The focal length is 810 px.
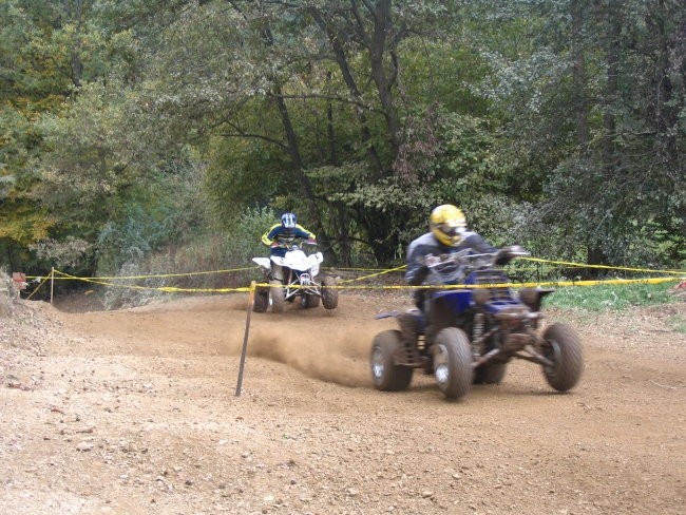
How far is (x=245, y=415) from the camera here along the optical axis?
762 cm

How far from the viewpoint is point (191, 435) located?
6.55 meters

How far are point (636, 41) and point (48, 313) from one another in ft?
40.6

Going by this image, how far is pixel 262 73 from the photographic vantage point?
20234 millimetres

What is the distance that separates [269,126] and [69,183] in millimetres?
8435

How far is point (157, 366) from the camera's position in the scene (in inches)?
414

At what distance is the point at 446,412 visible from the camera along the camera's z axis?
309 inches

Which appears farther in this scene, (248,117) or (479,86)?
(248,117)

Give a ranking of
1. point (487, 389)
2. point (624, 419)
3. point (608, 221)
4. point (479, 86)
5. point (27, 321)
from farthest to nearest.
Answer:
point (479, 86) > point (608, 221) > point (27, 321) > point (487, 389) > point (624, 419)

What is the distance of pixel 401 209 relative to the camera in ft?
73.8

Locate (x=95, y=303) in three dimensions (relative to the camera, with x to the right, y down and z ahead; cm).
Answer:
(-997, 185, 3281)

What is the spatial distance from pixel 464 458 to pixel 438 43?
1766cm

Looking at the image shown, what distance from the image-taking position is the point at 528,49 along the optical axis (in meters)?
19.4

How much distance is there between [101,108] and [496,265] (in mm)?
25588

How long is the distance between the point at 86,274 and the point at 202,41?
762 inches

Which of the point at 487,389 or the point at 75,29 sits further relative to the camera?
the point at 75,29

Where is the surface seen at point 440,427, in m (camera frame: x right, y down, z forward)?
(0.85, 1.48, 7.08)

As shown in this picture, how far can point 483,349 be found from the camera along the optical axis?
844 centimetres

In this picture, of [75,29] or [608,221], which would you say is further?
[75,29]

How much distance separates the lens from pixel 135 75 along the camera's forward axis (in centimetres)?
2747

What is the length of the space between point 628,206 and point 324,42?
9576 millimetres

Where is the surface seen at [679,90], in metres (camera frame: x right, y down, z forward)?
(6.26, -3.11, 15.16)

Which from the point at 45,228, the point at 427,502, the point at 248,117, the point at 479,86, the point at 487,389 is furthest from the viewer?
the point at 45,228
